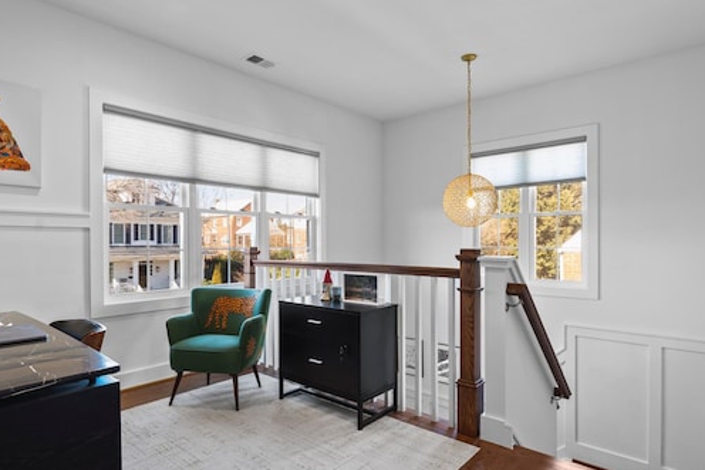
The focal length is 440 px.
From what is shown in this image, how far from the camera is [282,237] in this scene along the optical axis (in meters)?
4.79

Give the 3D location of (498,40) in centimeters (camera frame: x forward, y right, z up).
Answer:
(370, 121, 161)

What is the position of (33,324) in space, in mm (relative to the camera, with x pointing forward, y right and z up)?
(1765, -1299, -366)

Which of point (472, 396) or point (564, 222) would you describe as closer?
point (472, 396)

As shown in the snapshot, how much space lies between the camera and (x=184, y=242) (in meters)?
3.88

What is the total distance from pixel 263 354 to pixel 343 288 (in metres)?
1.27

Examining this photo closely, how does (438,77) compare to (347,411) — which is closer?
(347,411)

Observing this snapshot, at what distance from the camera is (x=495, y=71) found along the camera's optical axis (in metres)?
4.35

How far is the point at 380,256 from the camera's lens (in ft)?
19.6

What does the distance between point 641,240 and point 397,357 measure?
2677 mm

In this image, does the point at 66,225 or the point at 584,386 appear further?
the point at 584,386

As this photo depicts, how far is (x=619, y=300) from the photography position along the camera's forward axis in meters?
4.09

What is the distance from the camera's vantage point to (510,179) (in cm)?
486

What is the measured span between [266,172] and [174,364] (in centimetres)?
222

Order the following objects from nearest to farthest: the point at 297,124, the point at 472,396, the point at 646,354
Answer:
the point at 472,396
the point at 646,354
the point at 297,124

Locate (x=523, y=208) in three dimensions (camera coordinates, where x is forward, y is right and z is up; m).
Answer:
(4.79, 1.86, 0.29)

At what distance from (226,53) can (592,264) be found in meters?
3.91

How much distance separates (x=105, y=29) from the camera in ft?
11.0

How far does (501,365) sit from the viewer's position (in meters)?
2.42

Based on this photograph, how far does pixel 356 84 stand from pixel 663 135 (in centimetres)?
290

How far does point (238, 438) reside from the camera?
8.20 ft

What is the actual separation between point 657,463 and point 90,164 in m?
5.21

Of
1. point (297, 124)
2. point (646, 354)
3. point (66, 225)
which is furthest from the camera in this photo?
point (297, 124)
